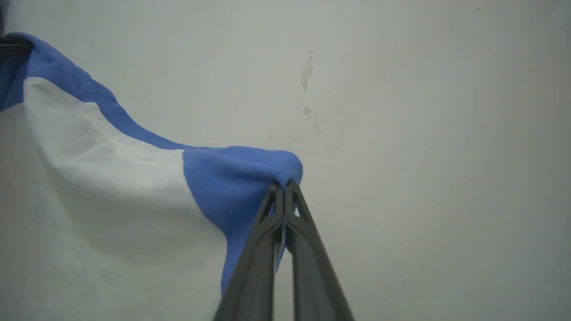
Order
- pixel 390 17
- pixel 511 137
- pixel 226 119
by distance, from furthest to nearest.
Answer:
pixel 226 119 → pixel 390 17 → pixel 511 137

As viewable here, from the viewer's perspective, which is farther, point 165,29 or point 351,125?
point 165,29

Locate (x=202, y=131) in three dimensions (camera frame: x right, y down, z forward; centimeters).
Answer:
(-20.3, -7.2, 56.0)

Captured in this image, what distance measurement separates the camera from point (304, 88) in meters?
0.455

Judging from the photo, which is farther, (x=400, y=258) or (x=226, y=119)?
(x=226, y=119)

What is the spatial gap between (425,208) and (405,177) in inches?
2.52

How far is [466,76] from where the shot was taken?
1.179 ft

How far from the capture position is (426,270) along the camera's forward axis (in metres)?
0.384

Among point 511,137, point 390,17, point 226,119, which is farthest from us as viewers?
point 226,119

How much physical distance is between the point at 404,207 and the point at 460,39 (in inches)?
12.00

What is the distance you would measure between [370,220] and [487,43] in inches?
14.09

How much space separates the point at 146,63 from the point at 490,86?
802mm

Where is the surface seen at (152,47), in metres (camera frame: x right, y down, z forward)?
(-0.368, -0.319, 0.614)

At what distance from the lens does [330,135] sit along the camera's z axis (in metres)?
0.438

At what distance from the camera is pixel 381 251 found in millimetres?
411

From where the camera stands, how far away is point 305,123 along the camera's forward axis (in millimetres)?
456

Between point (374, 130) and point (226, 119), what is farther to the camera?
point (226, 119)

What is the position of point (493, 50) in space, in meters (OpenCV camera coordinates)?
(0.345, -0.179, 0.342)

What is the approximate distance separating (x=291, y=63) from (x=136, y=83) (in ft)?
1.600

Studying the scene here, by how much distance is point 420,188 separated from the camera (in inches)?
15.06

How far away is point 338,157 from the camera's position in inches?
17.07

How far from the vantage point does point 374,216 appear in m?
0.414

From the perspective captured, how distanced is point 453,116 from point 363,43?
0.684 feet
